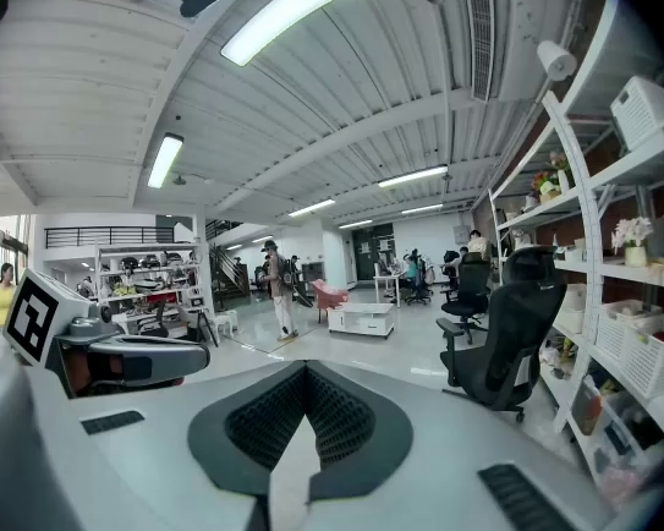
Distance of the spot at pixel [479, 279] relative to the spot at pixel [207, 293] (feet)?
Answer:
Looks like 16.2 feet.
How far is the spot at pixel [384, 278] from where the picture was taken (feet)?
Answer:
Estimated at 14.2 feet.
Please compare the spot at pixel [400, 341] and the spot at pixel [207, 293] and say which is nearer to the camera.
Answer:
The spot at pixel [400, 341].
